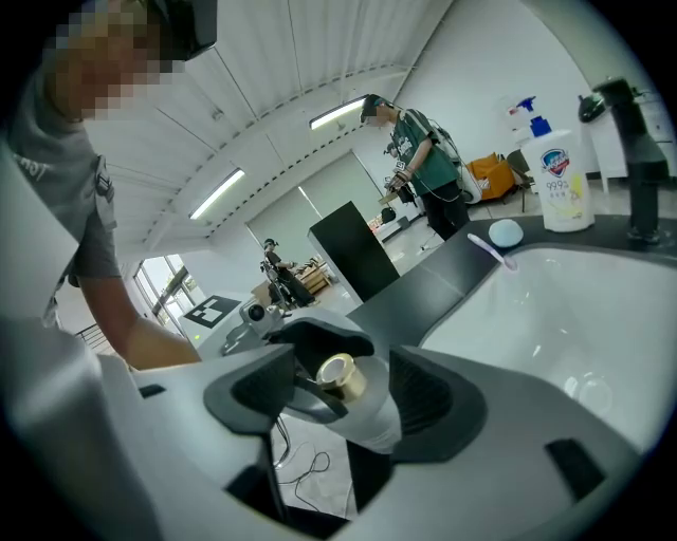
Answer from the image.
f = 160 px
* **the spot at pixel (x=297, y=175) or the spot at pixel (x=268, y=335) in front:** spot at pixel (x=268, y=335)
* **dark counter position in the image:** (x=423, y=278)
